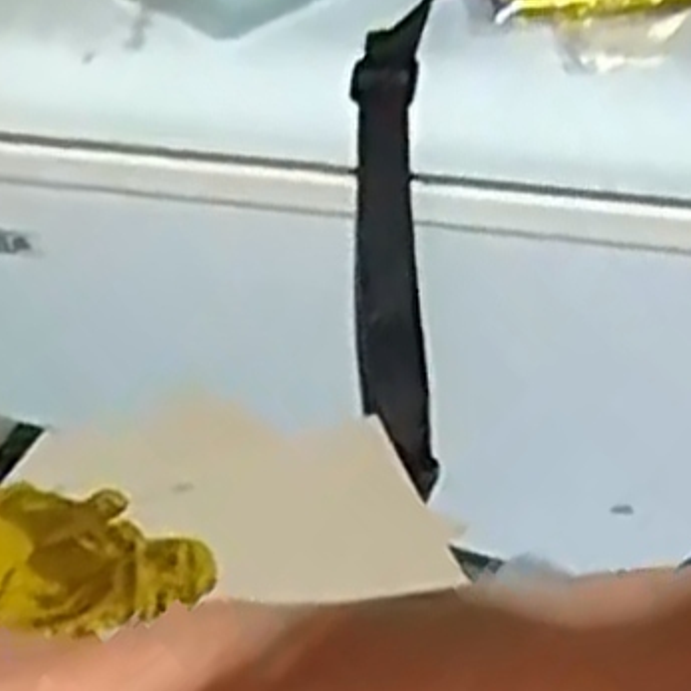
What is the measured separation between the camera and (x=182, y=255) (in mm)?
786

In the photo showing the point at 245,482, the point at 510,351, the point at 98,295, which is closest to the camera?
the point at 245,482

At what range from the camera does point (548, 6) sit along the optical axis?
692 mm

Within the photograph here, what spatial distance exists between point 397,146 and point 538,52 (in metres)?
0.075

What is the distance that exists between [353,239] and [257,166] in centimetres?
5.7

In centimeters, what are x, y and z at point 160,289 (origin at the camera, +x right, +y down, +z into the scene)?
(-9.3, -2.8, 80.5)

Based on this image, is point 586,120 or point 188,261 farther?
point 188,261

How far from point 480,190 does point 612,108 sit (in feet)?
0.226

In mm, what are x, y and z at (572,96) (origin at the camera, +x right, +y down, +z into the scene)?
(100, -109, 677)

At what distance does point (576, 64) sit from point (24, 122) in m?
0.274

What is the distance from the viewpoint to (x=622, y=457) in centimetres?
76.2

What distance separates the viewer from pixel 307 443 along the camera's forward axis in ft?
2.161

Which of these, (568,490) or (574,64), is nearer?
(574,64)

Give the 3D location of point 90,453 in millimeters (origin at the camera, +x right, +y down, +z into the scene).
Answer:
(-113, 49, 715)

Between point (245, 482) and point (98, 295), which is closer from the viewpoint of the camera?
point (245, 482)

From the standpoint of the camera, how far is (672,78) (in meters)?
0.675

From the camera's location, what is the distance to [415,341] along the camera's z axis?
2.464 feet

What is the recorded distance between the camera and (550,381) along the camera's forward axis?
74.8 cm

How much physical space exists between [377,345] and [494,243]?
3.31 inches

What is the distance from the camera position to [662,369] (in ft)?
2.372

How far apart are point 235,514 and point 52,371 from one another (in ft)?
0.769

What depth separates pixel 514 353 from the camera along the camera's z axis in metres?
0.744

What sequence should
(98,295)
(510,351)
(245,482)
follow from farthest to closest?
(98,295) → (510,351) → (245,482)
